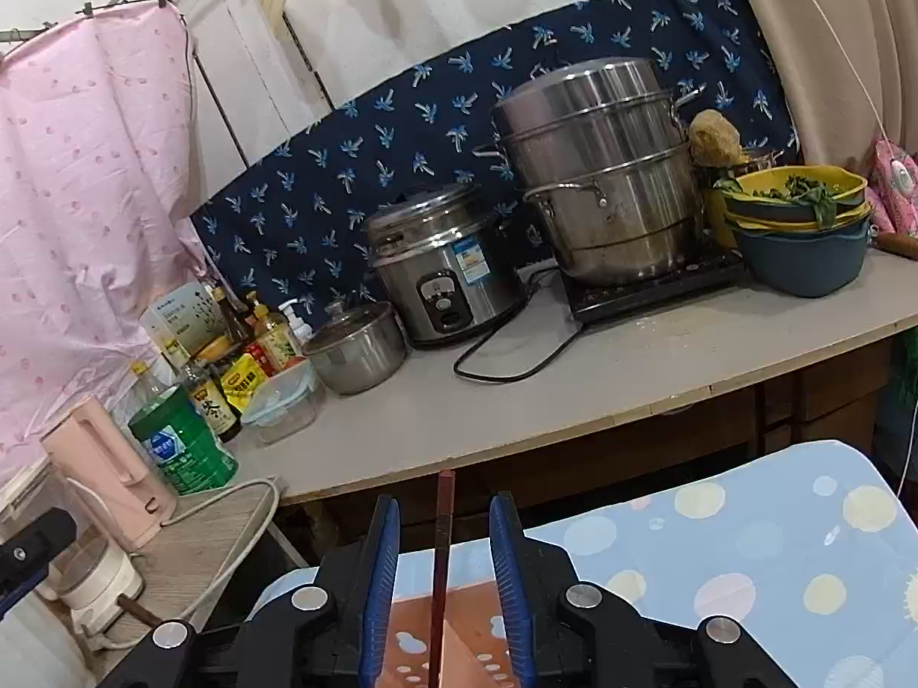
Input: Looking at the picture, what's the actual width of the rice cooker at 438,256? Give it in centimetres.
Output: 22.5 centimetres.
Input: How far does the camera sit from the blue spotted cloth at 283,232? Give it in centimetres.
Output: 106.4 centimetres.
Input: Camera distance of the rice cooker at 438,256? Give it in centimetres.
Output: 74.6 centimetres.
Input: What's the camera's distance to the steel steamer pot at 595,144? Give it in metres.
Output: 0.526 metres.
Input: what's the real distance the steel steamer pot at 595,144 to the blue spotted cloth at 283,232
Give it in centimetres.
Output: 81.0 centimetres.
